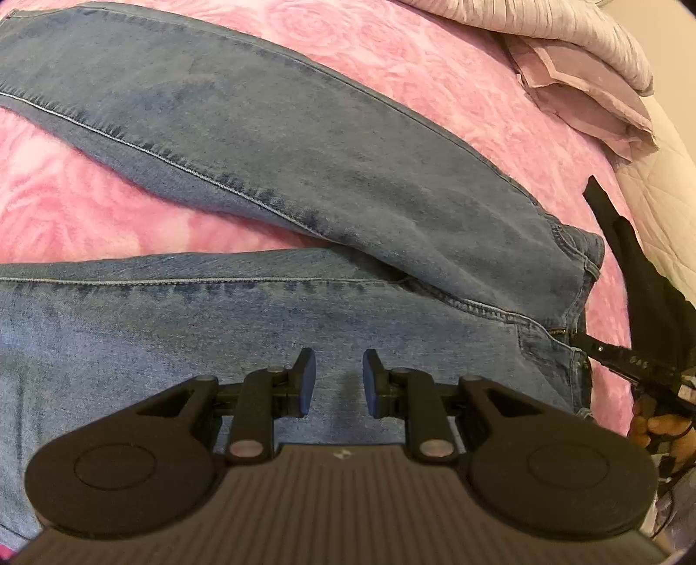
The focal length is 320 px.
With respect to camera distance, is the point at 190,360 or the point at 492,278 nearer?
the point at 190,360

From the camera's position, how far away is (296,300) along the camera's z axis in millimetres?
183

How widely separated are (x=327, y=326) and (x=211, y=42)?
0.920 feet

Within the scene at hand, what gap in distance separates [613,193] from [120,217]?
0.873 metres

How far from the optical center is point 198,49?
8.48 inches

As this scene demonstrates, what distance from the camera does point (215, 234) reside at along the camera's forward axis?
0.183m

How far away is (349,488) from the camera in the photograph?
51mm

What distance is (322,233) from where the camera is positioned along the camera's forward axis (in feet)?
0.646

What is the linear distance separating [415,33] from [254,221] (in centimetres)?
41.7

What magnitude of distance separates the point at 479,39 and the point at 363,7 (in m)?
0.295

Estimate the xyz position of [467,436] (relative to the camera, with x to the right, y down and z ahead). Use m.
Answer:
(0.035, 0.044, 0.079)

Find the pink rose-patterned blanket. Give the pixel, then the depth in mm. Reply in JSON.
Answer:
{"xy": [435, 57], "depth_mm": 369}

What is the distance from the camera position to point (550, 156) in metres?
0.419

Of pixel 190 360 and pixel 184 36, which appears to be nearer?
pixel 190 360

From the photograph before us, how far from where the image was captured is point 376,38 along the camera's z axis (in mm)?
326

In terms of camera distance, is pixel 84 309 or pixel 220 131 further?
pixel 220 131

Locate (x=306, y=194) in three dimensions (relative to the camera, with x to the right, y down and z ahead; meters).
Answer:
(-0.025, -0.057, 0.206)

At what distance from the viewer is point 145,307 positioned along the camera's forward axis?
0.151 metres
